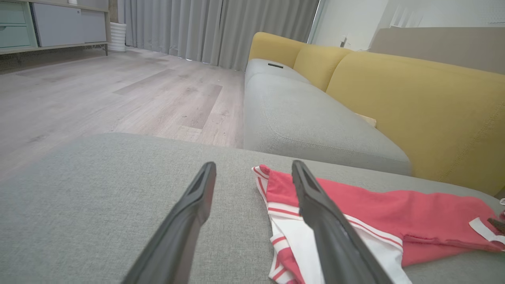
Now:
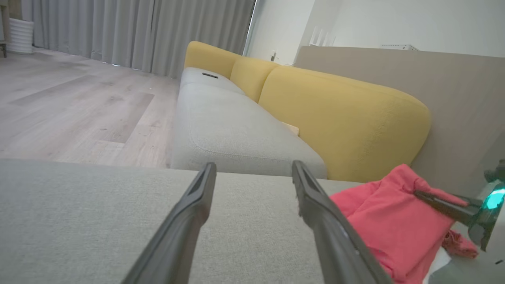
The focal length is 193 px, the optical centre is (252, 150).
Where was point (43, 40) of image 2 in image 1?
[133, 39]
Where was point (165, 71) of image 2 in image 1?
[230, 64]
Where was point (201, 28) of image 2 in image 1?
[266, 19]
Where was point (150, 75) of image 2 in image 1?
[218, 68]
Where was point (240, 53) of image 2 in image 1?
[305, 41]
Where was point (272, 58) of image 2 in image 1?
[342, 44]
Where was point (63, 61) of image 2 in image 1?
[148, 57]
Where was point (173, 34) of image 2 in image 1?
[239, 27]
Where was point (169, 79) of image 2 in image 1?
[234, 71]
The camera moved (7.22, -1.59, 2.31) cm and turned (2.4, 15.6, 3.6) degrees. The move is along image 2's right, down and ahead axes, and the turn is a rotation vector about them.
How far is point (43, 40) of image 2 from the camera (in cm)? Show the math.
Same point in image 1: (133, 39)
Lens distortion: too large to triangulate
Depth by eye ≈ 258.3 cm
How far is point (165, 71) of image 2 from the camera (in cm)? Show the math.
Same point in image 1: (230, 64)
Lens distortion: small
With the camera's turn undone = (230, 64) rotated by (-2.4, -15.6, -3.6) degrees = (169, 71)
Shift in x = 169 - 165 = 4 px, too small to triangulate
Depth by eye ≈ 325.7 cm
